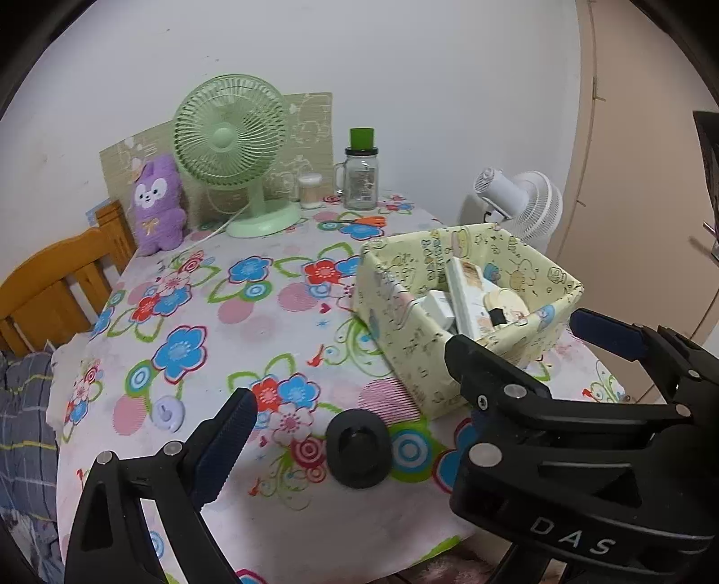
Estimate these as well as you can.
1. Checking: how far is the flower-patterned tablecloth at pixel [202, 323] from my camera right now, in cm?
Close to 32.1 cm.
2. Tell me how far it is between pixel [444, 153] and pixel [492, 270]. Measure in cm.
My estimate is 56.5 cm.
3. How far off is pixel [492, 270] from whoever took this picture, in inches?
About 13.2 in from the camera.
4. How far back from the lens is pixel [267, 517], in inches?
I'd say 6.4 in.
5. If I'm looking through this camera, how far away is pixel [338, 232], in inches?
It's 19.8 in away.
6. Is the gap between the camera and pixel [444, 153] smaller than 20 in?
No
